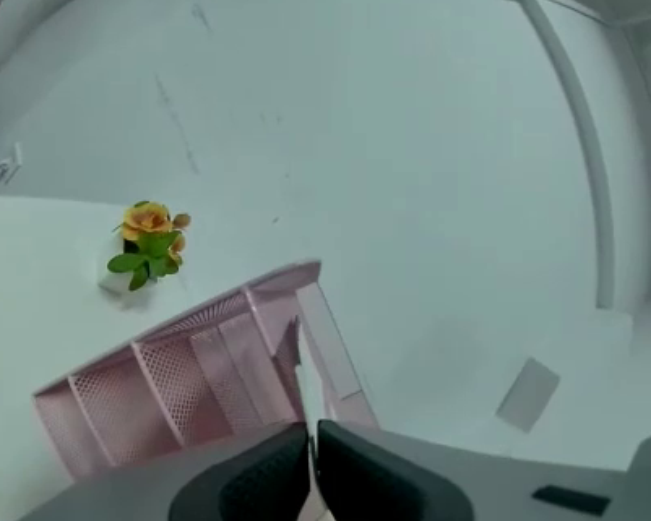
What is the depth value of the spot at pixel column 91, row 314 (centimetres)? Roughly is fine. 22 centimetres
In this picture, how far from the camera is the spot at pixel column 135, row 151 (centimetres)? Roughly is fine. 44 centimetres
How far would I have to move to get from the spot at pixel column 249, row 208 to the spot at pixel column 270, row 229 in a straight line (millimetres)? 61 millimetres
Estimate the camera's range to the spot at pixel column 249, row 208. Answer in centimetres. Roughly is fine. 49 centimetres
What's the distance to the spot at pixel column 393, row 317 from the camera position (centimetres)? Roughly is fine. 56 centimetres
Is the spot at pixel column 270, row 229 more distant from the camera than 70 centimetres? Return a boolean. False
